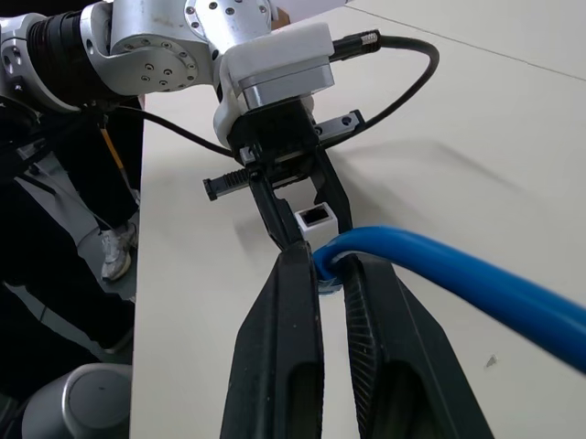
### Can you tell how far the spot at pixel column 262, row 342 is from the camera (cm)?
6.3 centimetres, roughly.

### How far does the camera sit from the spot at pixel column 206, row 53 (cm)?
About 23.1 centimetres from the camera.

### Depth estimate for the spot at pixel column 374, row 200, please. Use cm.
24.8 centimetres or so.

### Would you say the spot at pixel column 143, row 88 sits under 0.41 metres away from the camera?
Yes

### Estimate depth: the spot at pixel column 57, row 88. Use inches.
9.8 inches.

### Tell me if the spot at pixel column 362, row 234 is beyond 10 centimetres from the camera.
No

